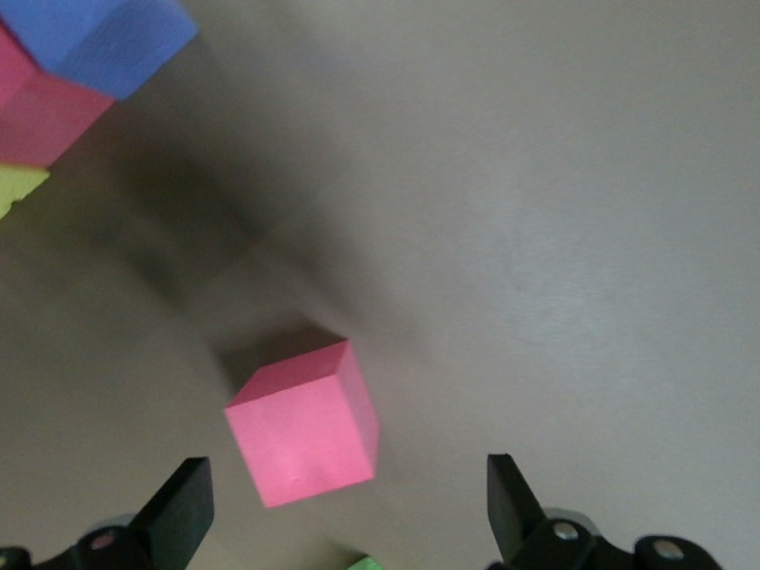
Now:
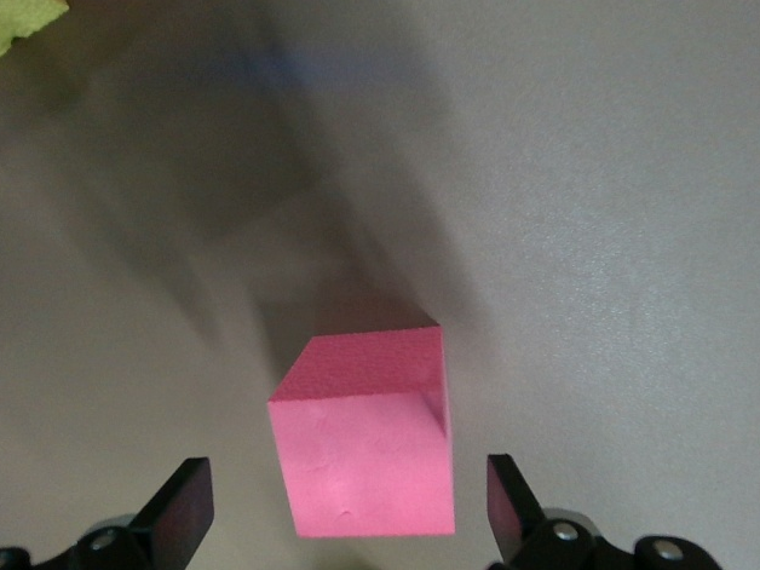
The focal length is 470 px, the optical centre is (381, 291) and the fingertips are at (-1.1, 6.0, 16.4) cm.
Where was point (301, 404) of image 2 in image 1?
[248, 405]
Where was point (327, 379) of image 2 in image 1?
[265, 387]
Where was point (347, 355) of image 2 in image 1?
[280, 371]
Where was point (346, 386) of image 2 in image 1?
[278, 387]
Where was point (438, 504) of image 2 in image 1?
[356, 457]
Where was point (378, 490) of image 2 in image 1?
[313, 457]
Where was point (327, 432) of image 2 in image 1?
[269, 422]
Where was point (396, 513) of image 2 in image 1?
[330, 472]
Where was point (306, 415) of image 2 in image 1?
[253, 413]
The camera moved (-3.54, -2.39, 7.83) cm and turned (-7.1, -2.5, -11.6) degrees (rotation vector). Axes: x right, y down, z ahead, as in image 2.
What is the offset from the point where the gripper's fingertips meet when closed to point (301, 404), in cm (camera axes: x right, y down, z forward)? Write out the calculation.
Same point in image 1: (248, 405)
Lens distortion: small
Corrected for the turn = (248, 405) rotated by (7.1, 2.5, 11.6) degrees = (258, 318)
Parallax in y = 318 - 404 = -86 px
Pixels from centre = 318 - 291 = 27 px
Depth = (focal length × move down - pixels from centre × move ahead) / parallax = (470 × (-2.39) - 27 × 7.83) / (-86) = (-1123.3 - 211.41) / (-86) = -1334.71 / (-86) = 15.5 cm
Right of the camera = (x - centre x) × depth / focal length = (301 - 381) × 15.5 / 470 = -2.6 cm
Down from the camera = (y - centre y) × depth / focal length = (404 - 291) × 15.5 / 470 = 3.7 cm
Offset = (right, down, depth) - fingertips = (-2.6, 3.7, 15.5) - (-1.1, 6.0, 16.4) = (-1.5, -2.3, -0.9) cm
If I closed now, would that point be between the fingertips? no
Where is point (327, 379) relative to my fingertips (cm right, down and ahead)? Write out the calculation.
Same point in image 1: (265, 387)
Lens distortion: small
Corrected for the turn = (265, 387) rotated by (7.1, 2.5, 11.6) degrees = (277, 305)
Parallax in y = 305 - 379 = -74 px
Pixels from centre = 305 - 291 = 14 px
Depth = (focal length × move down - pixels from centre × move ahead) / parallax = (470 × (-2.39) - 14 × 7.83) / (-74) = (-1123.3 - 109.62) / (-74) = -1232.92 / (-74) = 16.7 cm
Right of the camera = (x - centre x) × depth / focal length = (327 - 381) × 16.7 / 470 = -1.9 cm
Down from the camera = (y - centre y) × depth / focal length = (379 - 291) × 16.7 / 470 = 3.1 cm
Offset = (right, down, depth) - fingertips = (-1.9, 3.1, 16.7) - (-1.1, 6.0, 16.4) = (-0.8, -2.9, 0.3) cm
If I closed now, would that point be between the fingertips? no
